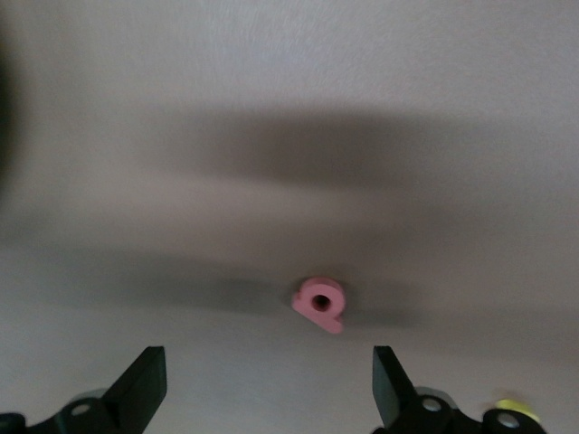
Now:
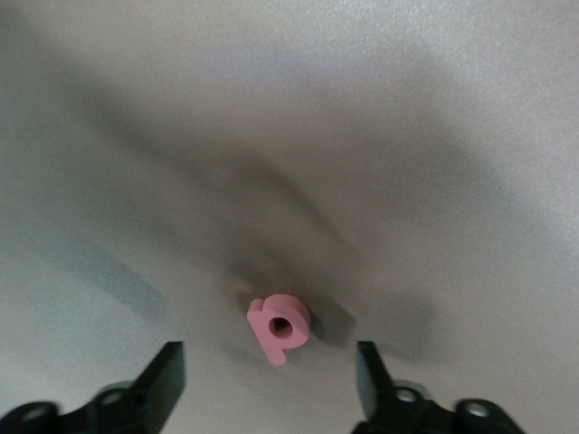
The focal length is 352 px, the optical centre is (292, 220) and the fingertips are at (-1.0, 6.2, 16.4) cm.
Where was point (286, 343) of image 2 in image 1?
[330, 313]
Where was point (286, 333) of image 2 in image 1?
[328, 306]
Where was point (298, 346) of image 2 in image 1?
[342, 310]
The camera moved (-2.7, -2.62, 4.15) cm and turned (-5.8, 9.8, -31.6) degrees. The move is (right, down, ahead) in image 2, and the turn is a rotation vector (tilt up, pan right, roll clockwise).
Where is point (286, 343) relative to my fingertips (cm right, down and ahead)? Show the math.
Same point in image 1: (330, 313)
Lens distortion: small
Corrected for the turn = (330, 313) rotated by (5.8, -9.8, 31.6) degrees = (228, 268)
Disparity in y = 268 − 343 = -75 px
Pixels from centre = 268 − 220 = 48 px
Depth = (focal length × move down − pixels from centre × move ahead) ÷ disparity = (352 × (-2.62) − 48 × 4.15) ÷ (-75) = (-922.24 − 199.2) ÷ (-75) = -1121.44 ÷ (-75) = 15.0 cm
Right of the camera = (x − centre x) × depth ÷ focal length = (286 − 292) × 15.0 ÷ 352 = -0.3 cm
Down from the camera = (y − centre y) × depth ÷ focal length = (343 − 220) × 15.0 ÷ 352 = 5.2 cm
From the fingertips = (right, down, depth) − fingertips = (-0.3, 5.2, 15.0) − (-1.0, 6.2, 16.4) = (0.7, -1.0, -1.4) cm
Would the fingertips close on that exact spot? maybe
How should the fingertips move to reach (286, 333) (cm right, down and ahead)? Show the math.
Same point in image 1: (328, 306)
Lens distortion: small
Corrected for the turn = (328, 306) rotated by (5.8, -9.8, 31.6) degrees = (230, 261)
Disparity in y = 261 − 333 = -72 px
Pixels from centre = 261 − 220 = 41 px
Depth = (focal length × move down − pixels from centre × move ahead) ÷ disparity = (352 × (-2.62) − 41 × 4.15) ÷ (-72) = (-922.24 − 170.15) ÷ (-72) = -1092.39 ÷ (-72) = 15.2 cm
Right of the camera = (x − centre x) × depth ÷ focal length = (286 − 292) × 15.2 ÷ 352 = -0.3 cm
Down from the camera = (y − centre y) × depth ÷ focal length = (333 − 220) × 15.2 ÷ 352 = 4.9 cm
From the fingertips = (right, down, depth) − fingertips = (-0.3, 4.9, 15.2) − (-1.0, 6.2, 16.4) = (0.7, -1.3, -1.2) cm
Would the fingertips close on that exact spot? maybe
